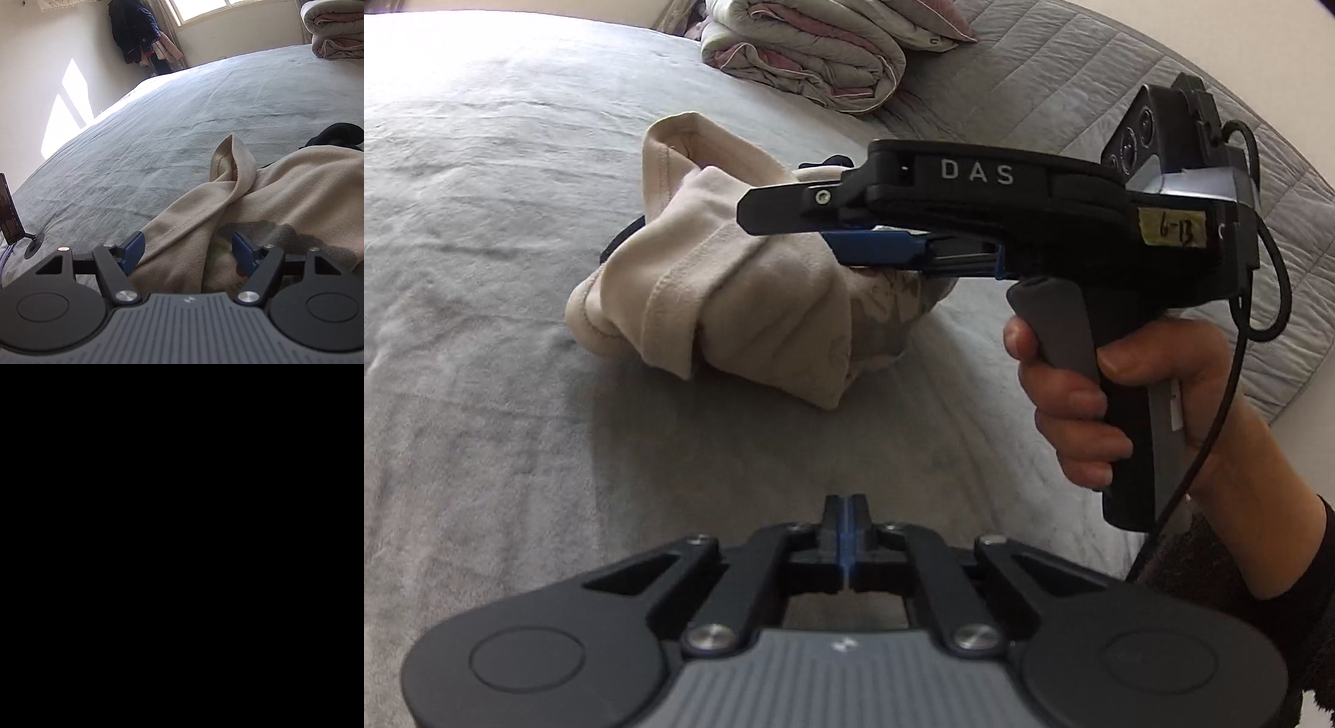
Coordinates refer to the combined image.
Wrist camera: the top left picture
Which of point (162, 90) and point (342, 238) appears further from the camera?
point (162, 90)

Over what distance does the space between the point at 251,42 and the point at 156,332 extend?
8.468 feet

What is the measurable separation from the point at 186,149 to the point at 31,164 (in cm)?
162.5

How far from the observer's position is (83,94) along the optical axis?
6.087 feet

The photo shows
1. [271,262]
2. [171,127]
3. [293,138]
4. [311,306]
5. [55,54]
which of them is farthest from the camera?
[55,54]

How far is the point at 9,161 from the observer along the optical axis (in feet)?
4.09

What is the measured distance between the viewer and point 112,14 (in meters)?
1.85

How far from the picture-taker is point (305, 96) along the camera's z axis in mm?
409

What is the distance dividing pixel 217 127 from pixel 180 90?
1.873 feet

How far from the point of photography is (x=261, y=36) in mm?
1776

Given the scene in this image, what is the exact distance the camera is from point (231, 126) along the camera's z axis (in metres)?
0.43

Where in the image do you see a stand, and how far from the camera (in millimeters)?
(33, 247), 396 millimeters

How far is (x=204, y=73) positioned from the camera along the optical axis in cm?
107.4

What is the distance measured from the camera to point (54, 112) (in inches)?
62.71

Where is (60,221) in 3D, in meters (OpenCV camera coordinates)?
(-0.290, 0.092, 0.430)

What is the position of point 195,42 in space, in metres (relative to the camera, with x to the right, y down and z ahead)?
(0.152, -1.733, 2.149)

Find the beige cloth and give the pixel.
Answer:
[297, 190]

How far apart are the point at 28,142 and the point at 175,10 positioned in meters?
2.27

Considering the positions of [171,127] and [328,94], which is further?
[171,127]
